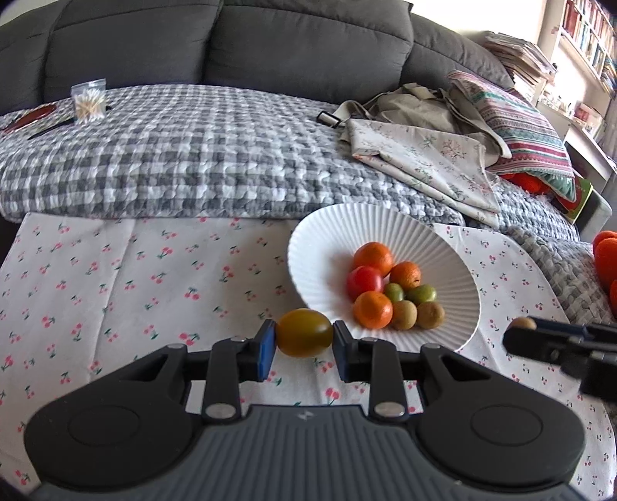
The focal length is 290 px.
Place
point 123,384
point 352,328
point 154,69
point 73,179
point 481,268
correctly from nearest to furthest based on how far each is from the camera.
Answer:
point 123,384, point 352,328, point 73,179, point 481,268, point 154,69

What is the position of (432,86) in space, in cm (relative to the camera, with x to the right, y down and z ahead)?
(41.8, -56.1, 74.3)

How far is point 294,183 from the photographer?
1.198 ft

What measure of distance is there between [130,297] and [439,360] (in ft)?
0.87

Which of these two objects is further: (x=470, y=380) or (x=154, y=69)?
(x=154, y=69)

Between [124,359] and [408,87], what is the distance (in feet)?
2.83

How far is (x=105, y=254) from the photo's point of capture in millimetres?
266

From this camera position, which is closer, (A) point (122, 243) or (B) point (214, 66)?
(A) point (122, 243)

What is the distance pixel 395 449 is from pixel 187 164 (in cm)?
36.4

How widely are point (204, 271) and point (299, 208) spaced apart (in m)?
0.14

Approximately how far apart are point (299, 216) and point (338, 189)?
0.07 m

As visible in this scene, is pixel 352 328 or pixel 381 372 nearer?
pixel 381 372

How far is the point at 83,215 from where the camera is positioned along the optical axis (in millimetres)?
288

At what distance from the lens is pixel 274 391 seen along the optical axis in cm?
21.0

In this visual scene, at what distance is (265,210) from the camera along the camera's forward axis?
1.142 feet

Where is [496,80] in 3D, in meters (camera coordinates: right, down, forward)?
(0.743, -0.692, 0.759)

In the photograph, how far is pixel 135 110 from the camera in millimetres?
434

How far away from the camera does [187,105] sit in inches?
19.29

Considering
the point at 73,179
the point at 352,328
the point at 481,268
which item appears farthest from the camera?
the point at 481,268

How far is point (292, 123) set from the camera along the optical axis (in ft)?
1.63

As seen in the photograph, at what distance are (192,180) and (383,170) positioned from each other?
27.7 centimetres

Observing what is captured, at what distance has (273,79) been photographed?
2.195ft

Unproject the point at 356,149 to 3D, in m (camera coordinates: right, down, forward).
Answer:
(0.079, -0.166, 0.406)
